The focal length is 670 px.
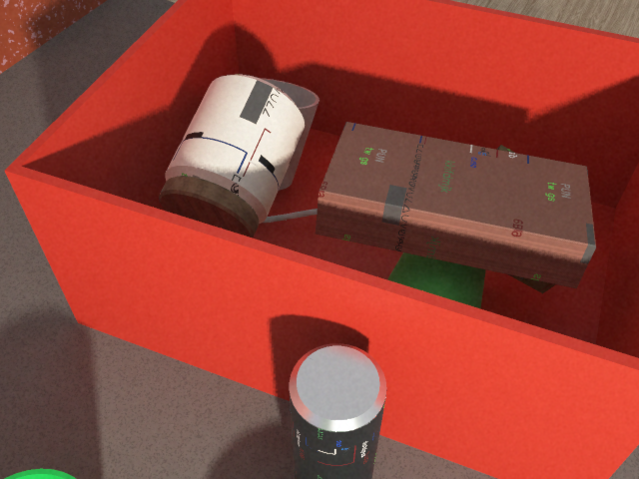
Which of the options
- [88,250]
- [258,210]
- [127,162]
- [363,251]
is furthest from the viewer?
[363,251]

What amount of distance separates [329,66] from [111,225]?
0.302m

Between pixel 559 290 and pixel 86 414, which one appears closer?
pixel 86 414

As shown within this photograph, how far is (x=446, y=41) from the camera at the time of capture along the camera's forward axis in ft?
1.862

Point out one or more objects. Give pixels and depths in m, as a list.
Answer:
- can [335,412]: 0.349 m
- jar [234,155]: 0.466 m
- box [459,204]: 0.431 m

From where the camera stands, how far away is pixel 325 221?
1.464ft

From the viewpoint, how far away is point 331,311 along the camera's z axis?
0.390m

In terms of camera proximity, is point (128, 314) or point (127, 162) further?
point (127, 162)

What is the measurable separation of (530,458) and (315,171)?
1.113 ft

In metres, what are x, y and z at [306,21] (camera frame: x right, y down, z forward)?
(-0.012, -0.198, 0.606)

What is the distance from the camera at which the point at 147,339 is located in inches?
20.29

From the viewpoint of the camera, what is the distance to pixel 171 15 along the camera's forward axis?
53.1 cm

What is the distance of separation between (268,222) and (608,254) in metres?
0.302

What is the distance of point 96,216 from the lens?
1.351ft

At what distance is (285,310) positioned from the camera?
409 millimetres

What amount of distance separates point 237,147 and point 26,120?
35.6 cm

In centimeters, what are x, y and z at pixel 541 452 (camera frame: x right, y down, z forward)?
(13.8, 13.2, 41.5)

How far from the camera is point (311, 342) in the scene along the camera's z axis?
0.425m
